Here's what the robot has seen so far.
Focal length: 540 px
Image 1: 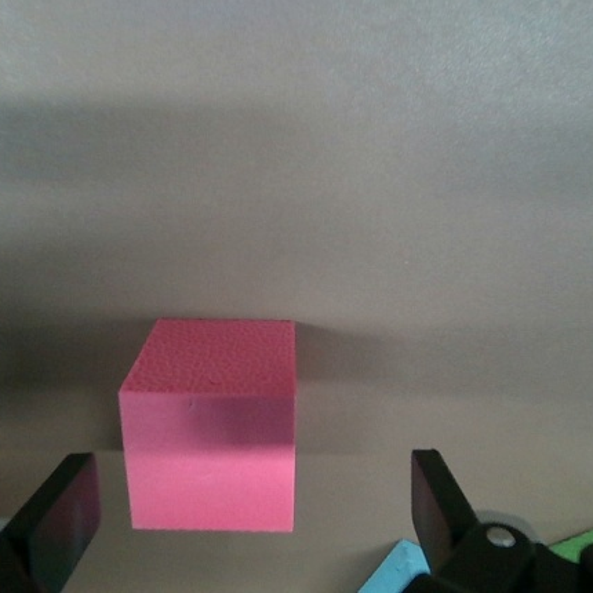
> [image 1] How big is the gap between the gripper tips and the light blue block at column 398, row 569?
approximately 5.8 inches
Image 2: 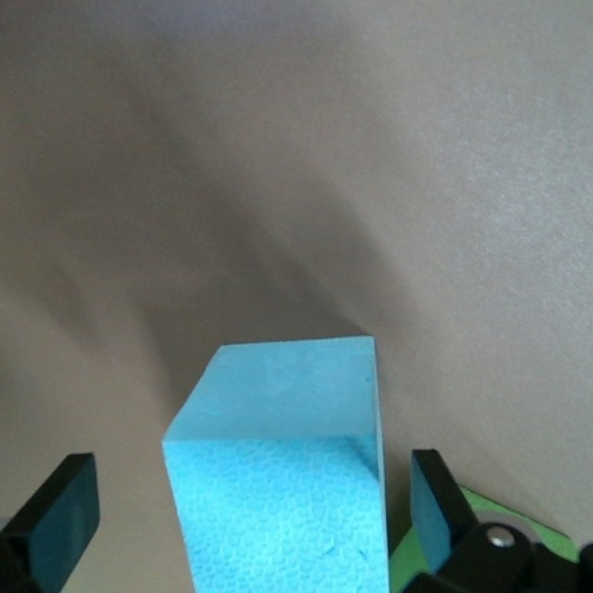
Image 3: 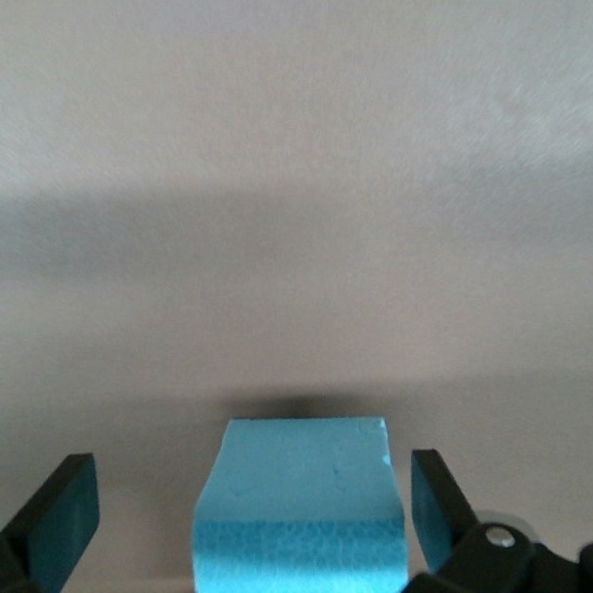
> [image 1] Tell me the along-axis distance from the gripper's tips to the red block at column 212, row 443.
approximately 0.7 inches
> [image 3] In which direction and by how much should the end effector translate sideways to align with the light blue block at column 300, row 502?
0.5 inches right
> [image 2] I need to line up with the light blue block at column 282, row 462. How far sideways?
0.3 inches right
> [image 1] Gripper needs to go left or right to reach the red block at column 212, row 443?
left
